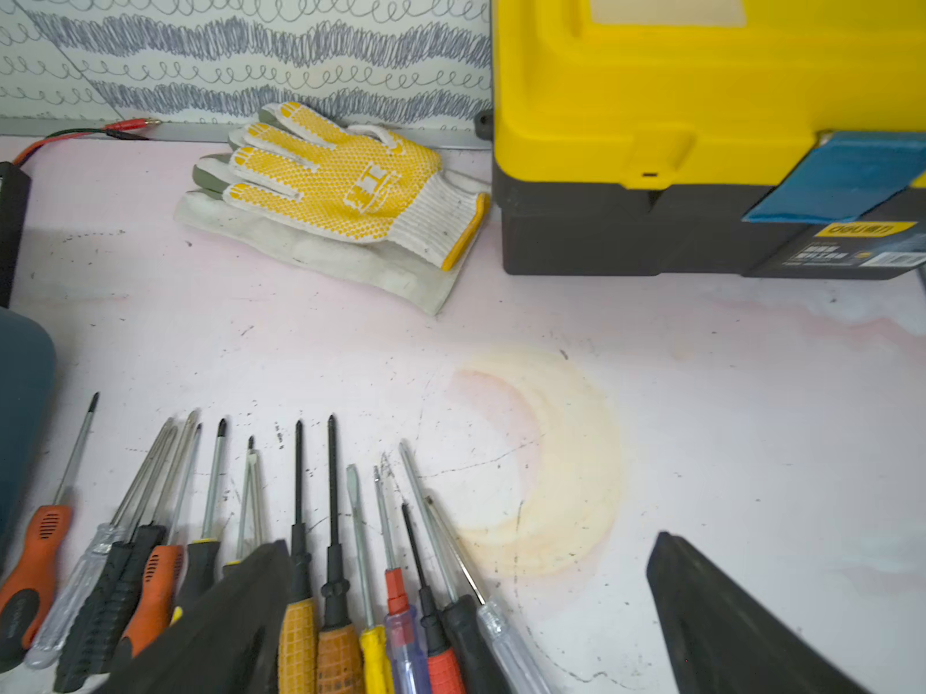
1. How big is the gap between the gripper tips and the orange-handled screwdriver near (x=30, y=589), in metres? No need to be exact.
0.32 m
2. How far are the tips of the gripper jaws from the yellow-lidded black toolbox near (x=757, y=119), in metres? No need to be exact.
0.21 m
